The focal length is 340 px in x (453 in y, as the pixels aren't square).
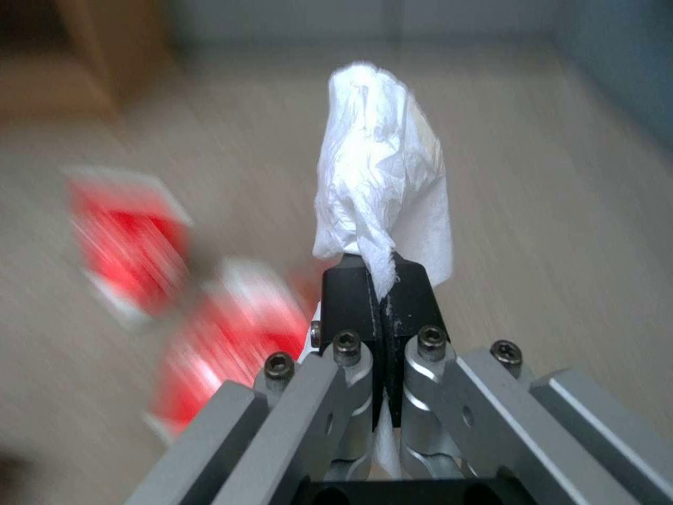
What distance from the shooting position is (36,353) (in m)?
0.39

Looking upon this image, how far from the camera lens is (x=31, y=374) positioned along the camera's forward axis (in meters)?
0.37

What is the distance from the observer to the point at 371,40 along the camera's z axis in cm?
83.6

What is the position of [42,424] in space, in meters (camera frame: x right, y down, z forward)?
(-0.296, 0.130, 0.339)

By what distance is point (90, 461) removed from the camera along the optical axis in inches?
12.57

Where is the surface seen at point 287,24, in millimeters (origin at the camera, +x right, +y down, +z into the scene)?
(-120, -417, 828)

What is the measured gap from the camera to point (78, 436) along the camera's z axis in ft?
1.09

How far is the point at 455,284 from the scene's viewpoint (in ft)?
1.54

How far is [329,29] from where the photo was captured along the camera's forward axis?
83.1 centimetres

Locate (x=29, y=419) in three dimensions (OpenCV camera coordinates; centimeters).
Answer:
(-31.0, 12.7, 34.1)

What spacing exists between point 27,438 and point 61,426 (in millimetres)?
27

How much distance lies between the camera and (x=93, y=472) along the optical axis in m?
0.31

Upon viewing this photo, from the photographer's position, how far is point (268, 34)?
2.766 feet
